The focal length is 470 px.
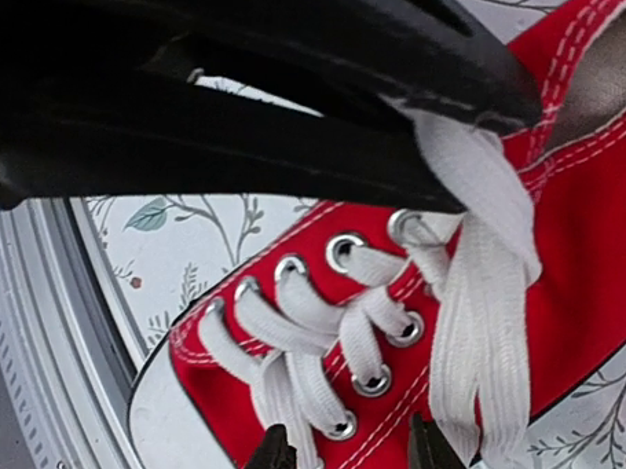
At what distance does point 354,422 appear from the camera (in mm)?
115

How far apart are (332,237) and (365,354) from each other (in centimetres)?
3.0

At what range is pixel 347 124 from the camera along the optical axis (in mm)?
64

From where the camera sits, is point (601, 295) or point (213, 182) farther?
point (601, 295)

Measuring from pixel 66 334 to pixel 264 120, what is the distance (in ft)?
0.811

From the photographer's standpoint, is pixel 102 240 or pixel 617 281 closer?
pixel 617 281

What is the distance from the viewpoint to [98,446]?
228 mm

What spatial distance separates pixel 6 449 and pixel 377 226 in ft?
1.227

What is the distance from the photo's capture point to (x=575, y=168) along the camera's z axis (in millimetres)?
92

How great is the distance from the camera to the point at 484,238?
0.255ft

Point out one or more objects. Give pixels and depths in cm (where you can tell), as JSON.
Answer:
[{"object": "laced eyelets", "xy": [372, 385], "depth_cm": 11.3}, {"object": "doubled lace", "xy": [480, 329]}]

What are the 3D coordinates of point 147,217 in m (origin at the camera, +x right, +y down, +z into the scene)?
(-0.079, -0.007, 0.215)

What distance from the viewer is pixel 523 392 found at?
8.1cm

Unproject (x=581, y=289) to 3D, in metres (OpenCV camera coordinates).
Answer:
(0.058, 0.013, 0.090)

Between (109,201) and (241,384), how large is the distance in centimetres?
14.9

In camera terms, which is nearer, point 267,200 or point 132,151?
point 132,151

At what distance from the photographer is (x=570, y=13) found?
7.0 centimetres

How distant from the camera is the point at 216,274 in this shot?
0.619ft
